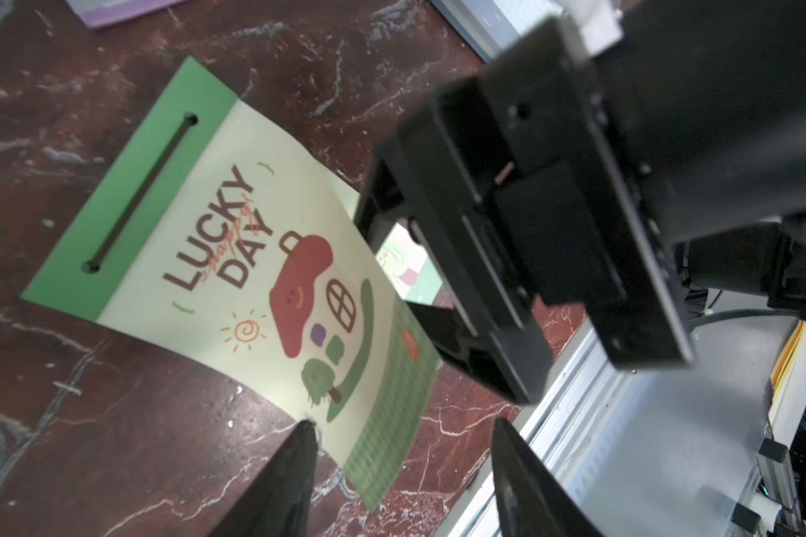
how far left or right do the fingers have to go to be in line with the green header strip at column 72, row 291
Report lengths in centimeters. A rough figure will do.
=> 12 cm to the left
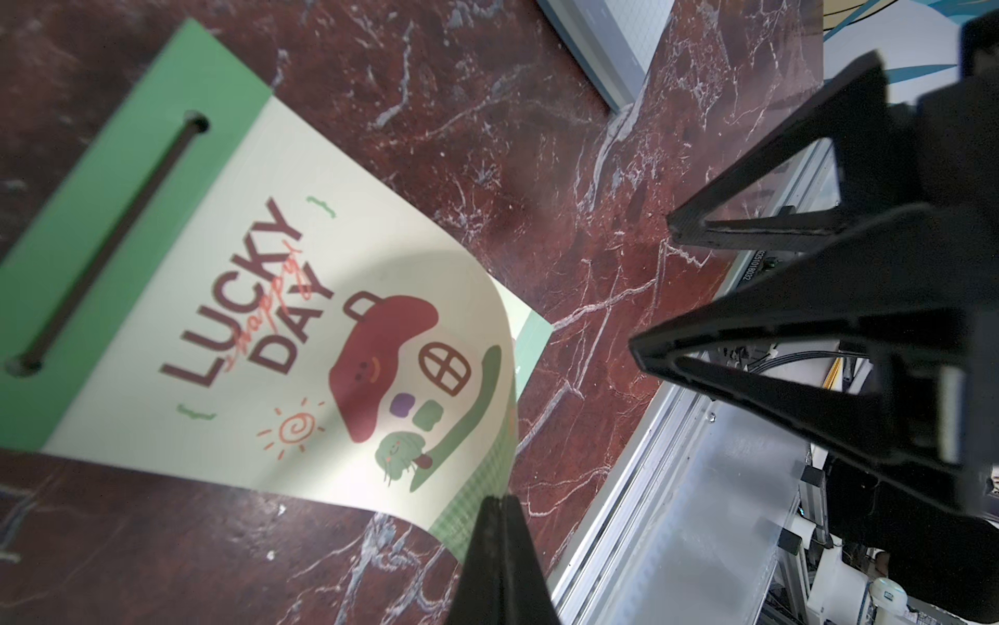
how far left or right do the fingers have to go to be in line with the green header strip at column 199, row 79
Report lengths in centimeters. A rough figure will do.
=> 8 cm to the left
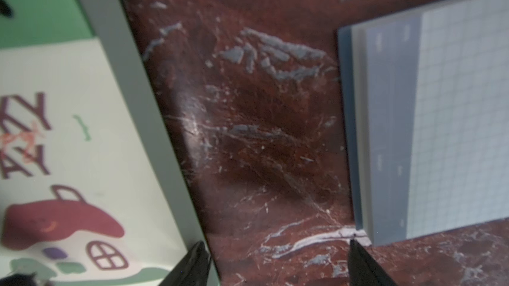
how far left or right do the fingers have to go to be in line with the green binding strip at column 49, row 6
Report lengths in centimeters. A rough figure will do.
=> 5 cm to the left
